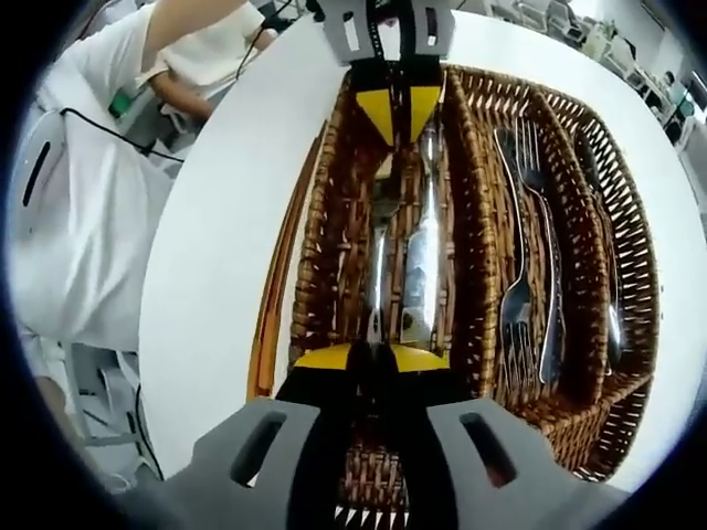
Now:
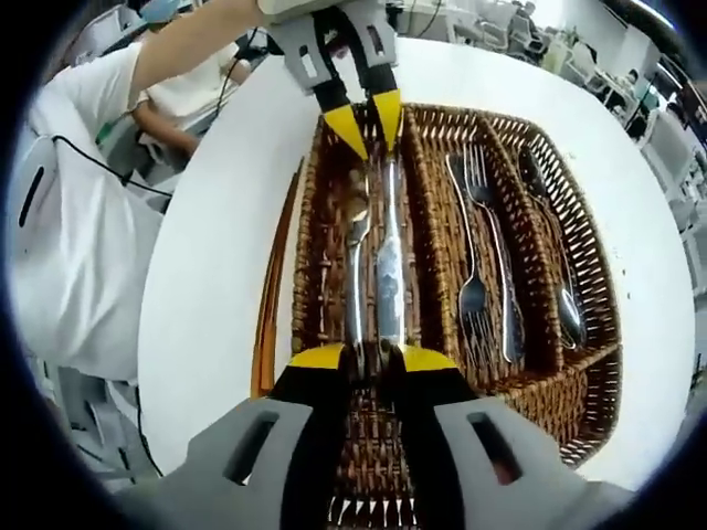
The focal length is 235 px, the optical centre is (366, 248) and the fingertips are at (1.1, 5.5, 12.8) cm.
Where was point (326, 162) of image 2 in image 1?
[352, 126]
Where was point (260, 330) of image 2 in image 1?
[261, 322]
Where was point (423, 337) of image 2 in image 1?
[454, 347]
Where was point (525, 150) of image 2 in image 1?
[579, 135]
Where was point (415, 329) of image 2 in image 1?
[446, 337]
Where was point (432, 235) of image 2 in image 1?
[483, 225]
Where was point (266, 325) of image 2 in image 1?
[268, 317]
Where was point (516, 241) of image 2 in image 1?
[569, 241]
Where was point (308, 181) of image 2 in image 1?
[327, 144]
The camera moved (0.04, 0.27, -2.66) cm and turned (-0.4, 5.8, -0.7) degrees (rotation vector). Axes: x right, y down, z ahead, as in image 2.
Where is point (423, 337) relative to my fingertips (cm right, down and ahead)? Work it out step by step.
Match in image 1: (454, 347)
Lens distortion: too large to triangulate
Estimated depth ≈ 14.3 cm
Right of the camera ≈ 3.7 cm
Down from the camera ≈ 5.8 cm
From the fingertips = (right, down, depth) − fingertips = (3.7, 5.8, 14.3) − (1.1, 5.5, 12.8) = (2.6, 0.3, 1.5) cm
Between the fingers? no
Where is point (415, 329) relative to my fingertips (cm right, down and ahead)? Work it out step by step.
Match in image 1: (446, 337)
Lens distortion: too large to triangulate
Estimated depth ≈ 14.3 cm
Right of the camera ≈ 3.2 cm
Down from the camera ≈ 5.2 cm
From the fingertips = (right, down, depth) − fingertips = (3.2, 5.2, 14.3) − (1.1, 5.5, 12.8) = (2.1, -0.3, 1.5) cm
Between the fingers? no
